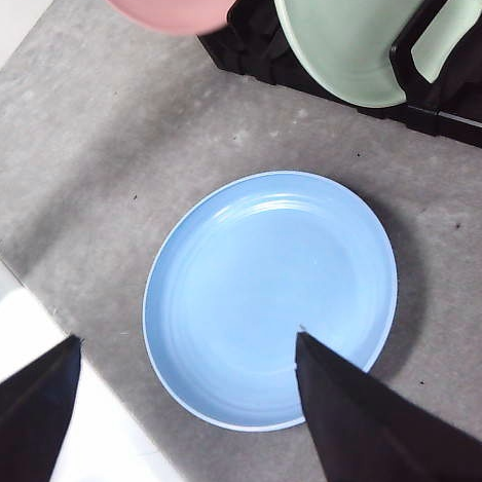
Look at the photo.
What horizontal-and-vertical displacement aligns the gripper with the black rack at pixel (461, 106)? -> right 0.196 m, up 0.040 m
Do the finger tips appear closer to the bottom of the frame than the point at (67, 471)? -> no
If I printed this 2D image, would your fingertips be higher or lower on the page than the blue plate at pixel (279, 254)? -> lower
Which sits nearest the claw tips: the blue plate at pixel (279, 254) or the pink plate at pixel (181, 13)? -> the blue plate
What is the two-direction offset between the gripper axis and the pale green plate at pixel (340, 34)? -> right 0.106 m, up 0.087 m
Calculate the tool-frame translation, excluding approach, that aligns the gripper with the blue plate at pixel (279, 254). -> right 0.073 m, down 0.073 m
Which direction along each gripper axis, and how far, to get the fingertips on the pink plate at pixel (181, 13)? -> left 0.004 m, up 0.110 m, forward 0.368 m
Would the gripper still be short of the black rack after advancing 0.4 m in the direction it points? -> no
